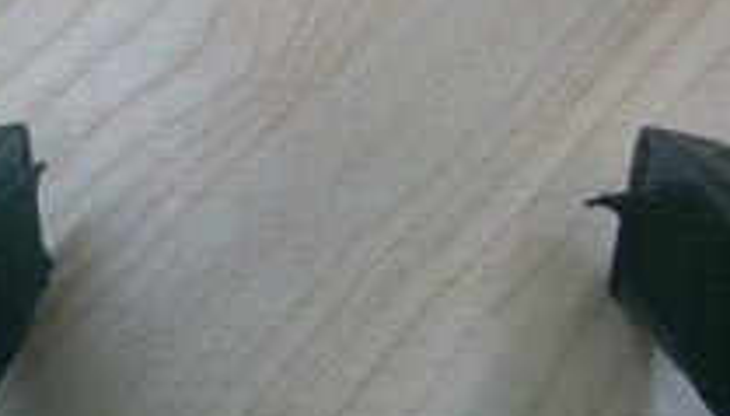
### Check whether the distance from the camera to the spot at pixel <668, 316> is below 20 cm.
yes

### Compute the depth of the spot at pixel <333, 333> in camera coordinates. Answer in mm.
99 mm

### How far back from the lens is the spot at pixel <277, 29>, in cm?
11.7 cm

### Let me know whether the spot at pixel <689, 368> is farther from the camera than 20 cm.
no

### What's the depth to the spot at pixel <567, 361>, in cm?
10.1 cm

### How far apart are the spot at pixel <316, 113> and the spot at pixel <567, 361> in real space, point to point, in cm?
4.8 cm

